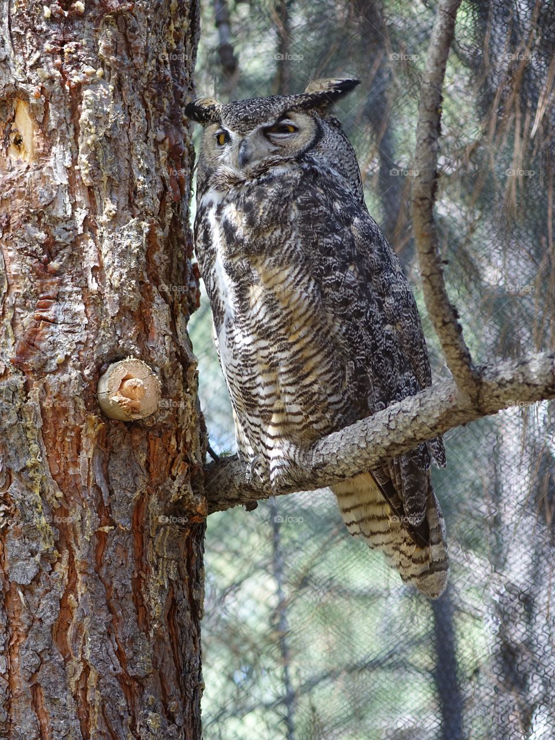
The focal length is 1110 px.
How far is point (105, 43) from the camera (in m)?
0.974
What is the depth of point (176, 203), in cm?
101.9
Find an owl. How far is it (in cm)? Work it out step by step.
Position in the image: (314, 311)
Edges: (244, 100), (425, 592)
Apparent span = sqrt((425 - 244)^2 + (592 - 100)^2) = 524 px
True span: about 51.0 cm
Distance from the camera = focal length * true span / apparent span = 1110 * 51.0 / 524 = 108.0 cm
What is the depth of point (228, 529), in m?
1.481
